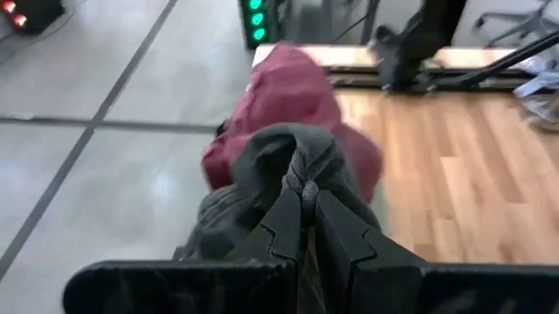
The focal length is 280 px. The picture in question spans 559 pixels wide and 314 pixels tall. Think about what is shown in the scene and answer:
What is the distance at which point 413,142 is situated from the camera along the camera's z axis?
62.5 cm

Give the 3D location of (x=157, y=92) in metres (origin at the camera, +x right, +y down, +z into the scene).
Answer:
(-0.916, -0.493, 2.086)

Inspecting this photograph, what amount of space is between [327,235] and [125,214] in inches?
66.04

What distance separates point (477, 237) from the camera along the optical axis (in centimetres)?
49.4

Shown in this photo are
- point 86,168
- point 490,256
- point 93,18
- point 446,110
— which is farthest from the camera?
point 93,18

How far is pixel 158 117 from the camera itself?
1.931m

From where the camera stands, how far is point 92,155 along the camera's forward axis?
175.9cm

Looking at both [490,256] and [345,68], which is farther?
[345,68]

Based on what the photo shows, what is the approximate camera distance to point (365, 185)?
0.335m

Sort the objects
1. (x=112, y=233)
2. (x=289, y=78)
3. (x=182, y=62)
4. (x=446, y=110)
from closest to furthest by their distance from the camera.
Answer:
1. (x=289, y=78)
2. (x=446, y=110)
3. (x=112, y=233)
4. (x=182, y=62)

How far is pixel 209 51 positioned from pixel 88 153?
120.4 cm

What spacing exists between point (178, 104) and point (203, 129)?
33.8cm

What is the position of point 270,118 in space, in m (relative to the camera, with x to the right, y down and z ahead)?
(-0.011, -0.043, 0.296)

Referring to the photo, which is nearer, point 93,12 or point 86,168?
point 86,168

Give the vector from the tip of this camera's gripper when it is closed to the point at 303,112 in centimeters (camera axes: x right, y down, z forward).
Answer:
(1.2, -6.7, 17.8)

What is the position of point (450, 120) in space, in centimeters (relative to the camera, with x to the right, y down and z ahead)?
(39.5, -9.0, 65.6)

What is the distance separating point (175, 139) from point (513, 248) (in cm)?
171.2

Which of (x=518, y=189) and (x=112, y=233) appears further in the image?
(x=112, y=233)

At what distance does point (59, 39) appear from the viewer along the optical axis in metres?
2.638

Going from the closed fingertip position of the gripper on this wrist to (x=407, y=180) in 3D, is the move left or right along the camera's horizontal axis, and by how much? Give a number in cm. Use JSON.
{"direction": "right", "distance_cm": 24.5}

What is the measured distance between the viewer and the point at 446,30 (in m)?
0.593

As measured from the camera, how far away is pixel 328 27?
2.314m

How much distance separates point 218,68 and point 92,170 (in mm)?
1137

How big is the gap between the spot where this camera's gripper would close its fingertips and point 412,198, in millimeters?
505

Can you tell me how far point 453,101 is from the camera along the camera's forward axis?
69.1 centimetres

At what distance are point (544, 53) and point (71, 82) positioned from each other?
9.305 feet

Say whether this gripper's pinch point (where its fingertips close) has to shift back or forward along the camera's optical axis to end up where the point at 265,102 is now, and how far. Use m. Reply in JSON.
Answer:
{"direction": "forward", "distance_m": 0.187}
